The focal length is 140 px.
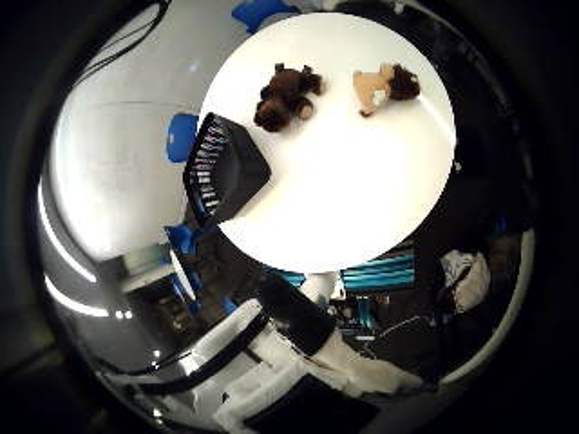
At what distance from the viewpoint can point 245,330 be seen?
21.3 centimetres

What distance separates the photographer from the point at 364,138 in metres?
0.257

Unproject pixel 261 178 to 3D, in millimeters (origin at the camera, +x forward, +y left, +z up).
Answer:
(384, 72, 103)

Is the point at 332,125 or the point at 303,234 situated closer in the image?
the point at 332,125

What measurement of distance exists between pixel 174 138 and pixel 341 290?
4.798 ft

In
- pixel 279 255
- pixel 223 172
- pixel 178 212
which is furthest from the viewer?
pixel 178 212

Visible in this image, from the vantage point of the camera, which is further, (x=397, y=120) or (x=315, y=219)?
(x=315, y=219)

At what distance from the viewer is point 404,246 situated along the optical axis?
31.5 centimetres

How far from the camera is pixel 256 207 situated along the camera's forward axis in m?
0.482

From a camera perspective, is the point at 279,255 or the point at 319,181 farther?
the point at 279,255

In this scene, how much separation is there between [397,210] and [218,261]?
116.99 inches

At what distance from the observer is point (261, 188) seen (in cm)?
45.1

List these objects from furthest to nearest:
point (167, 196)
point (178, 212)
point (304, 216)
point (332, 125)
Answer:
1. point (178, 212)
2. point (167, 196)
3. point (304, 216)
4. point (332, 125)

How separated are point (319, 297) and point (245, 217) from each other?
383 millimetres

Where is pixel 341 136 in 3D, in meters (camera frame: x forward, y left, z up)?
(0.284, -0.129, 0.184)

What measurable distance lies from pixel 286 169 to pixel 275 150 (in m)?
0.070

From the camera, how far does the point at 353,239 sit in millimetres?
320

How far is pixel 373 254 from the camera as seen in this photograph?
296 millimetres

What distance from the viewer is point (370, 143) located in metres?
0.254

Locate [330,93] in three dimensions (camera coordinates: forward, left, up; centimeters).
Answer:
(26.5, -11.1, 30.8)

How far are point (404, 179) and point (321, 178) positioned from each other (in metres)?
0.196

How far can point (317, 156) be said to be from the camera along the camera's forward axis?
0.328 meters

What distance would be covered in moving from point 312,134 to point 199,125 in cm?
72.0
